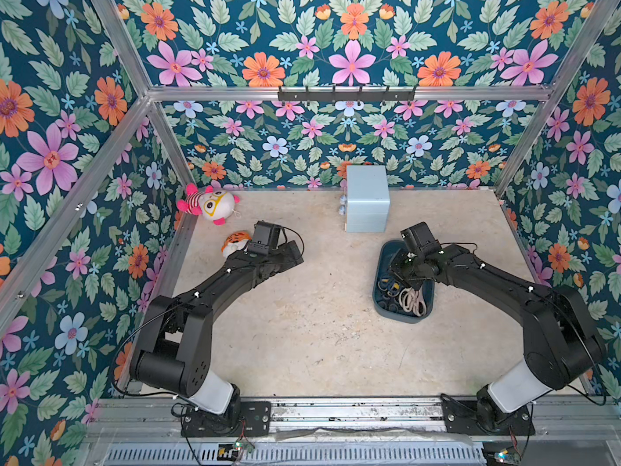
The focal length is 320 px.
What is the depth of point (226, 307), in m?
0.565
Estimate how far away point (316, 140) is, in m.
1.107
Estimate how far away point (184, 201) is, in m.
1.120
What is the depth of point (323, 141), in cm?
111.0
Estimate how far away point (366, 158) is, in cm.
116.2
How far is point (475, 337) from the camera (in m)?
0.875
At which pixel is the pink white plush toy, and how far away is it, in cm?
(217, 206), 108.8 cm
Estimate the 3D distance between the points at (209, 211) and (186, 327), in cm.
68.5
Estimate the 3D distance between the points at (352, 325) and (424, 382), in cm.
22.6
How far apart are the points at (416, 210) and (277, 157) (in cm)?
53.9
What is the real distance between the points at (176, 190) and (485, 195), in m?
1.157
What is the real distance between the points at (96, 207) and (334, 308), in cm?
66.8
